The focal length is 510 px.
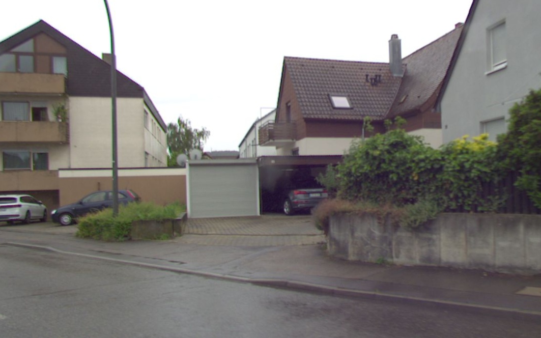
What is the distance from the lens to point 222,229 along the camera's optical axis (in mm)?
16855

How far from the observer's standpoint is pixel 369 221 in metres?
9.48

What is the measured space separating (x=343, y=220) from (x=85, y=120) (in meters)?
25.6

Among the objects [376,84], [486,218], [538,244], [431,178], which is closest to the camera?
[538,244]

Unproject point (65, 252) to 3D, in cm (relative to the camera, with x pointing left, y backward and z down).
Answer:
(532, -1432, 216)

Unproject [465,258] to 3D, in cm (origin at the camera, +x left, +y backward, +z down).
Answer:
(-327, -811, 145)

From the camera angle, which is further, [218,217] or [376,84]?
[376,84]

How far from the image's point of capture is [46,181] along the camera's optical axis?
30.9 metres

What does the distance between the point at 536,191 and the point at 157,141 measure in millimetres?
38110

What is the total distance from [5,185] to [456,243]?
28508mm

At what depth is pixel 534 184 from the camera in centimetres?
730

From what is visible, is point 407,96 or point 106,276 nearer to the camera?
point 106,276

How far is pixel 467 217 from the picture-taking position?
8.07m

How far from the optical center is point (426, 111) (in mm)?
22997

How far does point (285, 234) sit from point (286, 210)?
742cm

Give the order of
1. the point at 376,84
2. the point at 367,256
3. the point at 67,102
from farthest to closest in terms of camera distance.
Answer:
the point at 67,102 → the point at 376,84 → the point at 367,256

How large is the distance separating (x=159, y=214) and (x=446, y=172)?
10363 millimetres

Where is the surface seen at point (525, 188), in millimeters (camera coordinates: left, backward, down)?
(-3967, -7432, 285)

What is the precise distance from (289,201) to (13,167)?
18.5 metres

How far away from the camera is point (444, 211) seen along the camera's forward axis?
8378 mm

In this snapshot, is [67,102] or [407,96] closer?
[407,96]

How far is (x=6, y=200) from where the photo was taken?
2636 centimetres

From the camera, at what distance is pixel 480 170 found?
7971 millimetres
